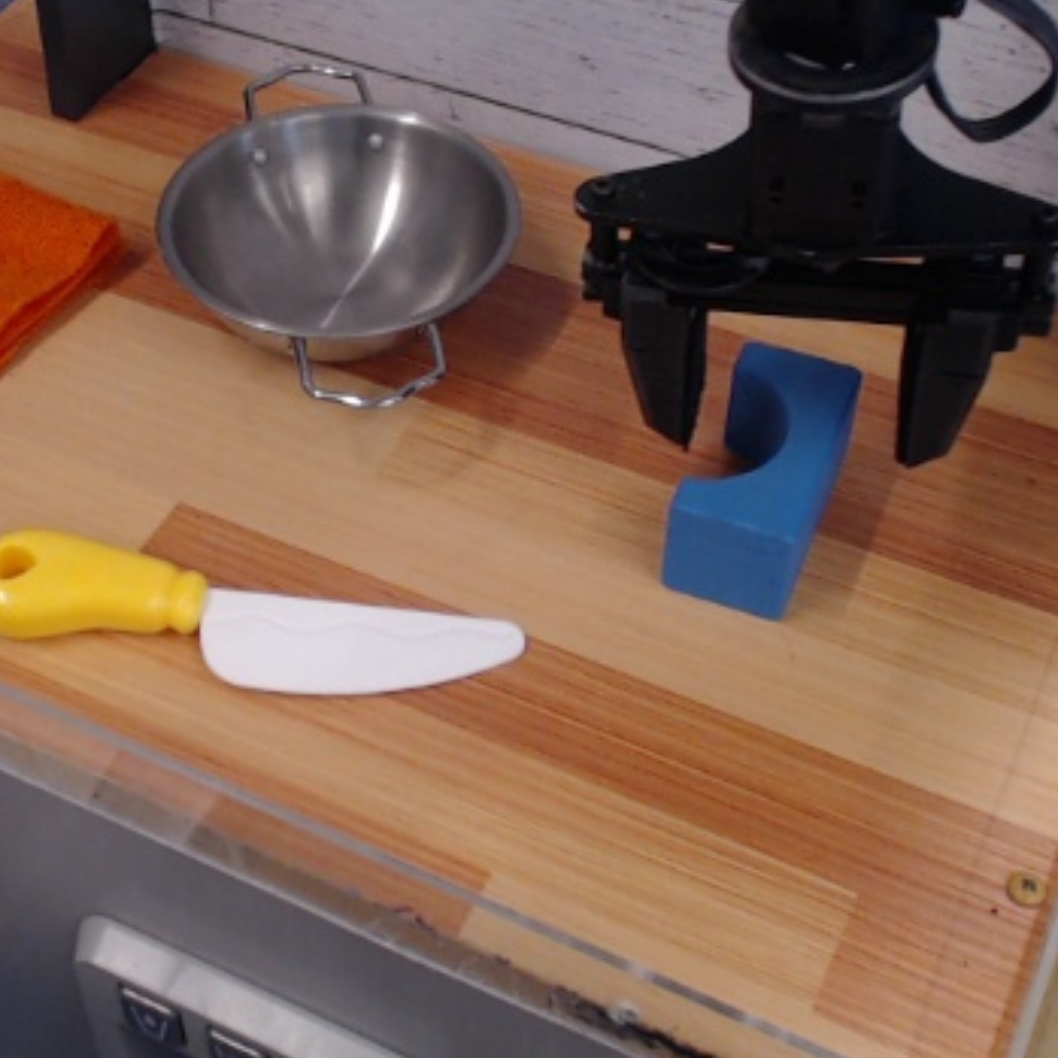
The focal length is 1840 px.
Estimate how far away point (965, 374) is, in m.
0.397
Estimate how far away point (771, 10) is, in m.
0.350
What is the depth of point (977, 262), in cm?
39.1
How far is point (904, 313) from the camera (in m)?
0.401
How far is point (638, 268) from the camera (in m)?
0.405
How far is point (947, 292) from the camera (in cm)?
39.6
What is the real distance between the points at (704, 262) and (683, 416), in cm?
3.9
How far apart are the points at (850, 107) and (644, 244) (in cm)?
6.9
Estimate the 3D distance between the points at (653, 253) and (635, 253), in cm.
0.4
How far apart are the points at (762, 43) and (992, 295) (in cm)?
7.8
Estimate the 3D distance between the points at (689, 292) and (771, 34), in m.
0.068
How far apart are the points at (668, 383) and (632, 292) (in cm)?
2.8
